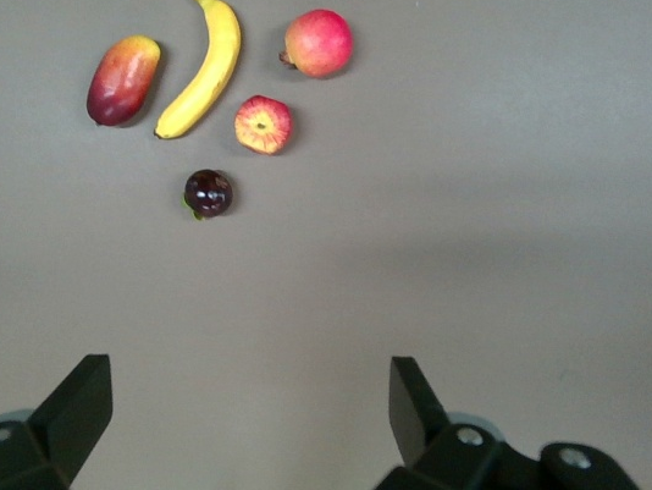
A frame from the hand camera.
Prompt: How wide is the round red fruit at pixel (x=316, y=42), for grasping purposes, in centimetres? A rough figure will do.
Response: Width-wise, the round red fruit at pixel (x=316, y=42) comes in at 8 centimetres.

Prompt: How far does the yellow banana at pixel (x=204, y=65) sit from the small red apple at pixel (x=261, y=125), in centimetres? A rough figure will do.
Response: Between the small red apple at pixel (x=261, y=125) and the yellow banana at pixel (x=204, y=65), the distance is 11 centimetres.

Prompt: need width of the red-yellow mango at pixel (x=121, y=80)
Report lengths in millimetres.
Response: The red-yellow mango at pixel (x=121, y=80) is roughly 63 millimetres across.

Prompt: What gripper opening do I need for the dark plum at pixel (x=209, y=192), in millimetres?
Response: The dark plum at pixel (x=209, y=192) is approximately 60 millimetres in width.

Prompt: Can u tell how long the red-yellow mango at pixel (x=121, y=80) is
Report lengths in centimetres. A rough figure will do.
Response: The estimated length of the red-yellow mango at pixel (x=121, y=80) is 12 centimetres.

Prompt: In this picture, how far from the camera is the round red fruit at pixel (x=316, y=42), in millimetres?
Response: The depth of the round red fruit at pixel (x=316, y=42) is 528 millimetres.

